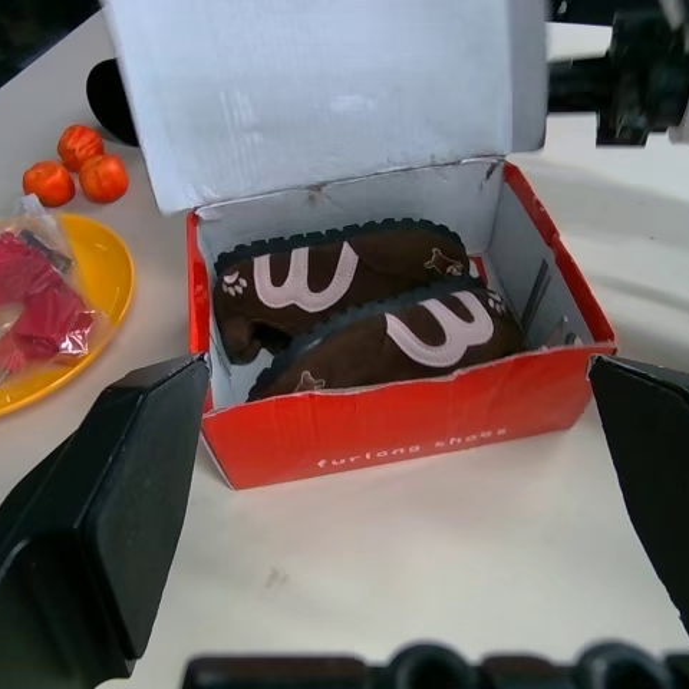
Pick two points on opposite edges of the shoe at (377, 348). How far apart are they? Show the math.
Real span ~ 14.7 cm
Edge pixels: (255, 385), (508, 310)
Apparent span = sqrt((508 - 255)**2 + (385 - 310)**2) = 264 px
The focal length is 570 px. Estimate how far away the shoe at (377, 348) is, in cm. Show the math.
Depth = focal length * real span / apparent span = 570 * 14.7 / 264 = 31.7 cm
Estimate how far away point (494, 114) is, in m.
0.331
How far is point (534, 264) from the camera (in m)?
0.340
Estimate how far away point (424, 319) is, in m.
0.303
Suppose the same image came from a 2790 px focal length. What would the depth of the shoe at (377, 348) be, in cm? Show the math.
Depth = focal length * real span / apparent span = 2790 * 14.7 / 264 = 155.4 cm
